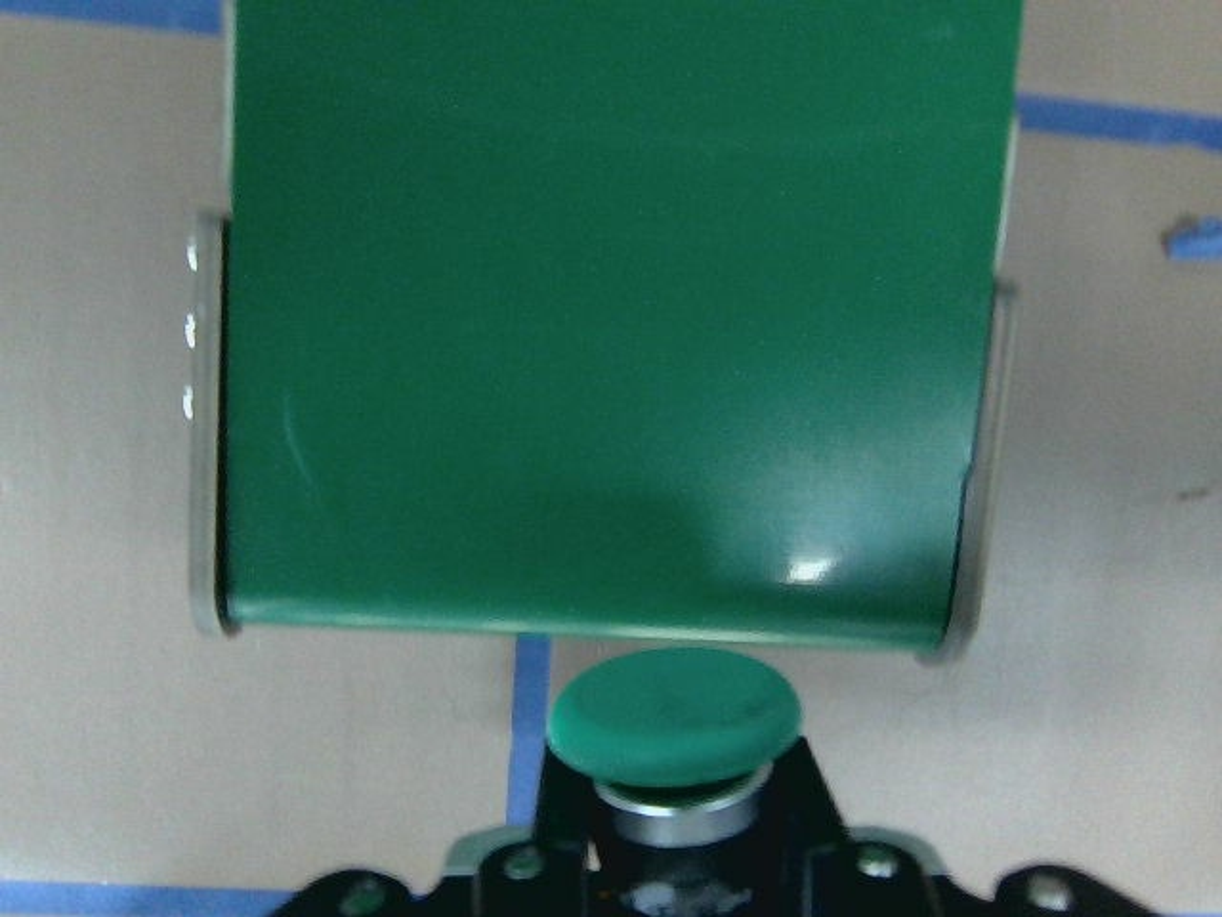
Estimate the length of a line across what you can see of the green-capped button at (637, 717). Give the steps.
True size ≈ 4.0 cm
Edge pixels: (550, 717), (799, 717)
Size in pixels = 799 − 550 = 249 px
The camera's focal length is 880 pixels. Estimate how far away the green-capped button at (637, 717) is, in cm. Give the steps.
Depth = focal length × true size ÷ size in pixels = 880 × 4.0 ÷ 249 = 14.1 cm
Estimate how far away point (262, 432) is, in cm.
16.8
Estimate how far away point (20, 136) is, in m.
0.225
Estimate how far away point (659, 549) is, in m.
0.179
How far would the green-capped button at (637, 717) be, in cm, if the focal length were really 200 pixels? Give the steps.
Depth = focal length × true size ÷ size in pixels = 200 × 4.0 ÷ 249 = 3.2 cm
